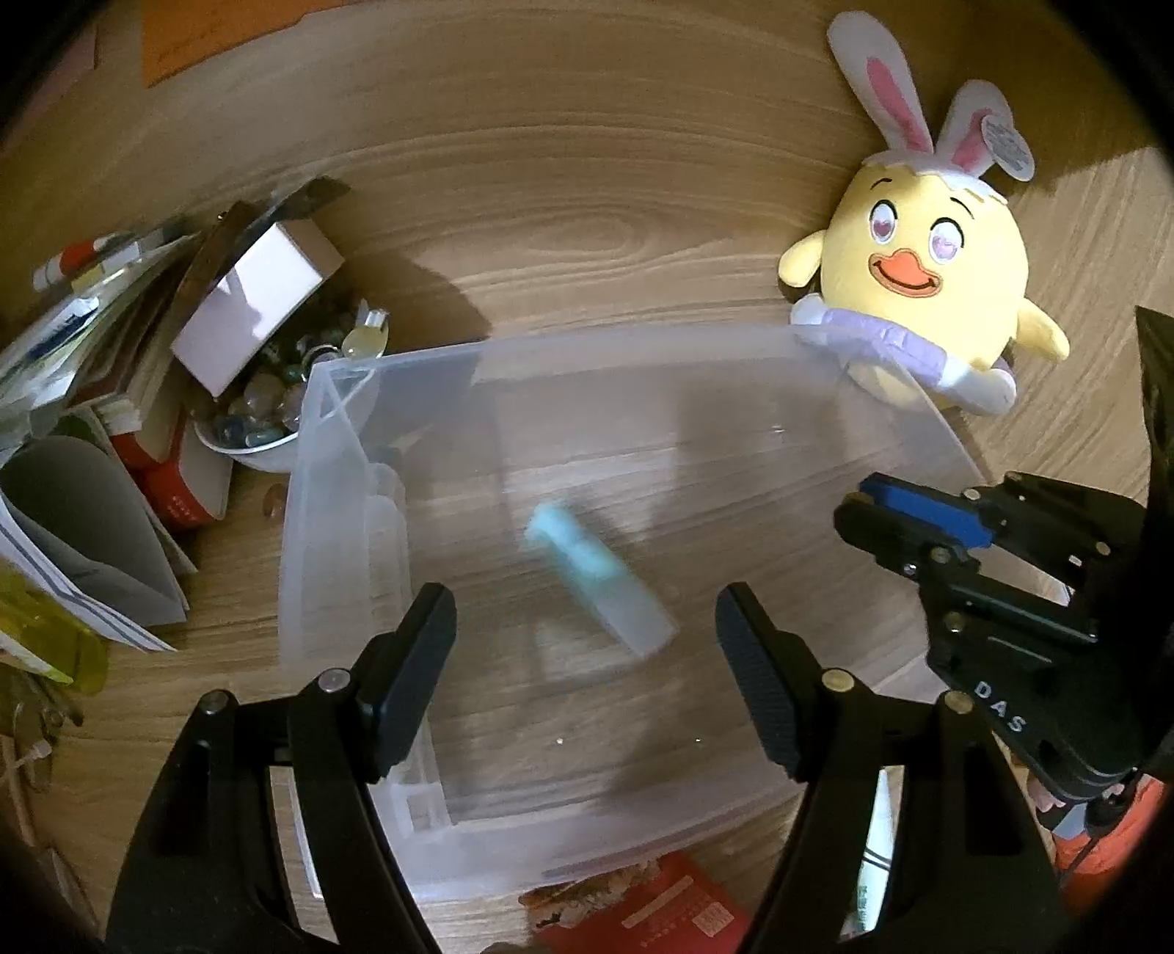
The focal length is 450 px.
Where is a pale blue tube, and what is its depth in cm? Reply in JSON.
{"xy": [599, 576], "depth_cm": 18.5}
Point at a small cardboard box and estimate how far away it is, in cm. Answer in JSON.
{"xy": [257, 301], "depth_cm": 13.1}
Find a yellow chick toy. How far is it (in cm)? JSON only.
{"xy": [925, 271], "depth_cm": 18.6}
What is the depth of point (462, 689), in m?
0.152
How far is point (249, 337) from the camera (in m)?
0.137
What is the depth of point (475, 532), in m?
0.191
